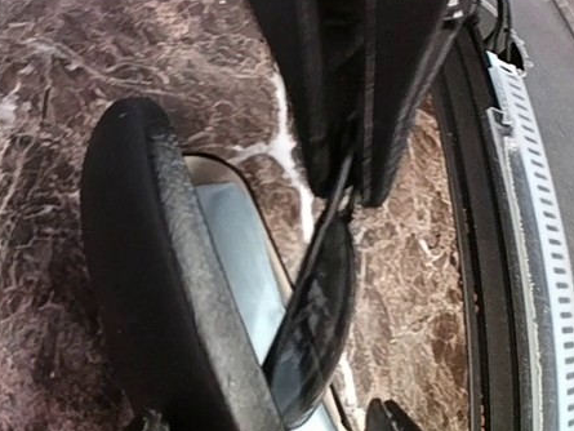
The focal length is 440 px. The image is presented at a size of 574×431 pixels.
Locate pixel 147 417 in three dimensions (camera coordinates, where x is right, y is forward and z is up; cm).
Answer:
(-2.9, 8.4, -4.3)

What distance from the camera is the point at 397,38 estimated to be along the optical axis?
3.84 inches

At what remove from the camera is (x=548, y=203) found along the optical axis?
30.3 cm

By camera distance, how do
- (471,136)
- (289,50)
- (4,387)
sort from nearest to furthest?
1. (289,50)
2. (4,387)
3. (471,136)

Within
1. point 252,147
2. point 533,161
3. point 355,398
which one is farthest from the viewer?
point 533,161

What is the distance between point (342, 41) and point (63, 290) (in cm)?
13.1

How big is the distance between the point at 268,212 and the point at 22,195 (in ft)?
0.354

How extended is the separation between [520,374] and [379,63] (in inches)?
8.87

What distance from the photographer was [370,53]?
102mm

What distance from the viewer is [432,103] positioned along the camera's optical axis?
282 mm

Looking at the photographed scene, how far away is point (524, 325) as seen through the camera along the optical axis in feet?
0.817

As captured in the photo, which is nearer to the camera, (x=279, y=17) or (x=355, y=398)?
(x=279, y=17)

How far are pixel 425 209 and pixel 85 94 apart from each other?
18.8cm

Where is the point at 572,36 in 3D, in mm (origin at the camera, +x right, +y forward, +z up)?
(399, 492, 238)

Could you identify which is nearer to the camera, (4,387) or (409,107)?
(409,107)

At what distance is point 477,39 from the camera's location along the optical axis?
0.351m

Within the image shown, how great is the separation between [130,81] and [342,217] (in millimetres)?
130

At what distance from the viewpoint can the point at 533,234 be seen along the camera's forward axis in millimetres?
280

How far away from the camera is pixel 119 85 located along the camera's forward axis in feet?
0.626

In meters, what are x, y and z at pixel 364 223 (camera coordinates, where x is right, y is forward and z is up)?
(0.039, 0.223, -0.004)

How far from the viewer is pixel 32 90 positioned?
0.171 m

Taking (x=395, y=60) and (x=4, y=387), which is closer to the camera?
(x=395, y=60)

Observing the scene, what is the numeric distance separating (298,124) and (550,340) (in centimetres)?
24.4
